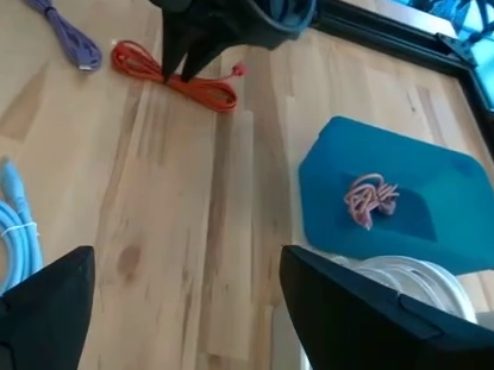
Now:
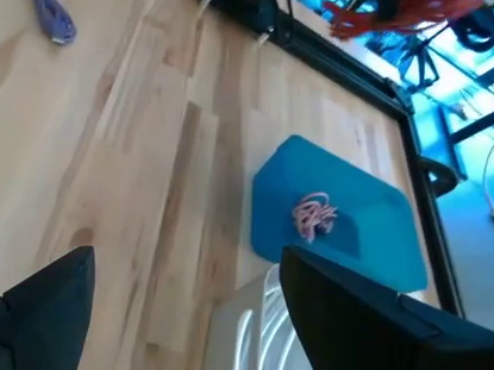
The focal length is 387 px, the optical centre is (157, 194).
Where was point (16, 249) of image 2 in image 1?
hidden
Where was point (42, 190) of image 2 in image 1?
[84, 216]
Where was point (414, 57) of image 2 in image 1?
[472, 2]
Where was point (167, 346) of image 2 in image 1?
[229, 357]
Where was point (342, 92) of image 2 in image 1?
[386, 59]
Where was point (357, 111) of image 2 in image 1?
[407, 76]
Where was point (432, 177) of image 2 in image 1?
out of view
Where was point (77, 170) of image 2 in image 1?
[116, 190]
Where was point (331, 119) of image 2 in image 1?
[378, 91]
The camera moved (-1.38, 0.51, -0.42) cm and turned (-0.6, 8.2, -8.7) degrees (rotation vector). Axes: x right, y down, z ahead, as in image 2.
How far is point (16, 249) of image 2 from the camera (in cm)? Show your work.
In image 1: hidden, so can't triangulate
Depth by eye ≈ 29.0 cm
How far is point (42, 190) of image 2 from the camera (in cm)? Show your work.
In image 1: (84, 216)
Lens distortion: small
With the camera's turn undone = (84, 216) rotated by (0.6, -8.2, 8.7) degrees = (23, 197)
Shift in x = 23 − 42 = -19 px
Pixels from centre = 23 − 157 = -134 px
Depth = (focal length × move right − pixels from centre × move ahead) / shift = (387 × (-1.38) − (-134) × (-0.42)) / (-19) = (-534.06 − 56.28) / (-19) = -590.34 / (-19) = 31.1 cm
